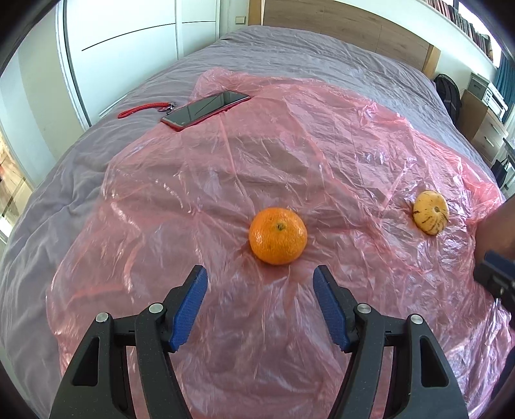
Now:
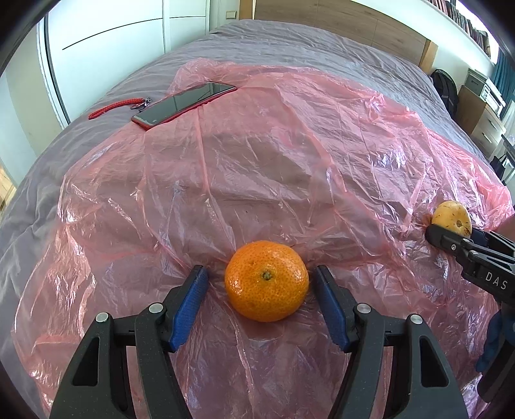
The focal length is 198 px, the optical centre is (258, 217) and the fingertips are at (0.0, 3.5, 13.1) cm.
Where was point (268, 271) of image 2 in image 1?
[281, 224]
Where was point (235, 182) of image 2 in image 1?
[254, 170]
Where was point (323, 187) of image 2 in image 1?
[316, 175]
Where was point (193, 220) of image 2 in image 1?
[224, 194]
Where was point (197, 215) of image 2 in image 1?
[226, 191]
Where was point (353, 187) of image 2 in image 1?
[340, 176]
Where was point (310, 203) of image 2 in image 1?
[307, 186]
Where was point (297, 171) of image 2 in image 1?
[298, 164]
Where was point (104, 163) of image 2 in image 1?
[148, 153]
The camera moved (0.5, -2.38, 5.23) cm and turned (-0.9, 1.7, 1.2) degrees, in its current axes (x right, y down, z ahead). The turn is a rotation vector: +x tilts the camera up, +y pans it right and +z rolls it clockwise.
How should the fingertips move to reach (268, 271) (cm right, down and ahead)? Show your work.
Match in image 1: (281, 224)
Lens distortion: small
With the camera's turn undone = (281, 224) rotated by (0.9, -1.7, -1.2) degrees = (275, 220)
Parallax in y = 220 - 271 = -51 px
Pixels from centre = 220 - 217 = 3 px
Depth = (focal length · move down - pixels from centre · move ahead) / parallax = (198 · (-2.38) - 3 · 5.23) / (-51) = (-471.24 - 15.69) / (-51) = -486.93 / (-51) = 9.5 cm
Right of the camera = (x - centre x) · depth / focal length = (268 - 258) · 9.5 / 198 = 0.5 cm
Down from the camera = (y - centre y) · depth / focal length = (271 - 217) · 9.5 / 198 = 2.6 cm
From the fingertips = (right, down, depth) - fingertips = (0.5, 2.6, 9.5) - (0.0, 3.5, 13.1) = (0.5, -0.9, -3.6) cm
Would closing now pinch that exact spot? maybe
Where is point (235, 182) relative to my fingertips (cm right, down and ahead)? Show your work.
Match in image 1: (254, 170)
Lens distortion: small
With the camera's turn undone = (254, 170) rotated by (0.9, -1.7, -1.2) degrees = (247, 167)
Parallax in y = 167 - 182 = -15 px
Pixels from centre = 167 - 217 = -50 px
Depth = (focal length · move down - pixels from centre · move ahead) / parallax = (198 · (-2.38) - (-50) · 5.23) / (-15) = (-471.24 - (-261.5)) / (-15) = -209.74 / (-15) = 14.0 cm
Right of the camera = (x - centre x) · depth / focal length = (235 - 258) · 14.0 / 198 = -1.6 cm
Down from the camera = (y - centre y) · depth / focal length = (182 - 217) · 14.0 / 198 = -2.5 cm
From the fingertips = (right, down, depth) - fingertips = (-1.6, -2.5, 14.0) - (0.0, 3.5, 13.1) = (-1.6, -6.0, 0.9) cm
Would closing now pinch that exact spot? no
